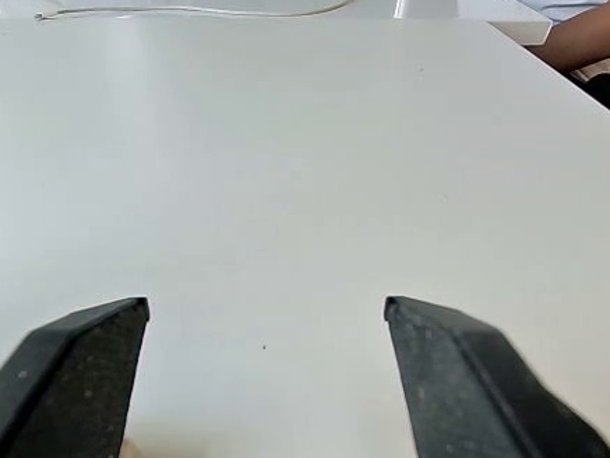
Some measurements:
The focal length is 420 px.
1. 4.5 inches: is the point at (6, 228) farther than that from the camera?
yep
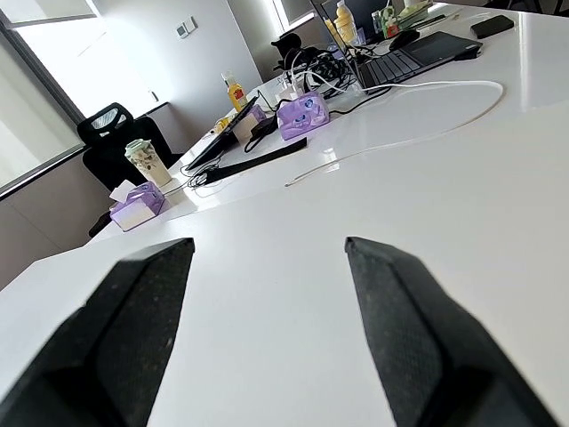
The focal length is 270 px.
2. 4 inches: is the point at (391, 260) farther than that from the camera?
nope
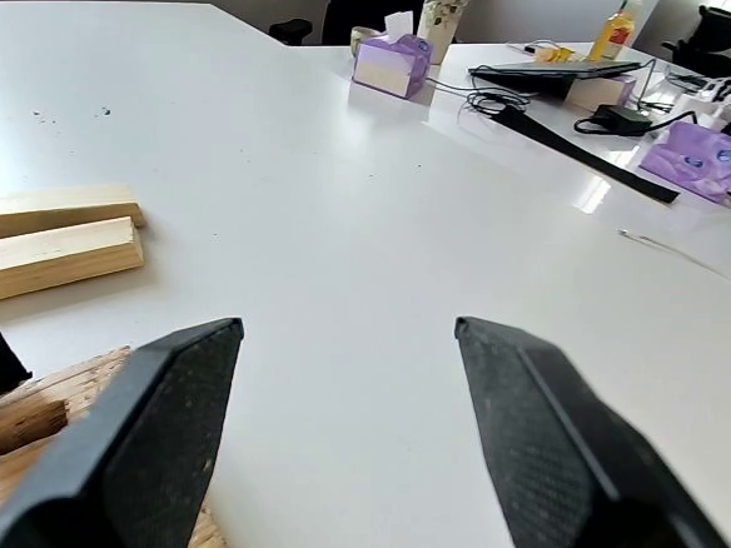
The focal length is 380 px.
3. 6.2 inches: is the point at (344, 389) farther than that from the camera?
yep
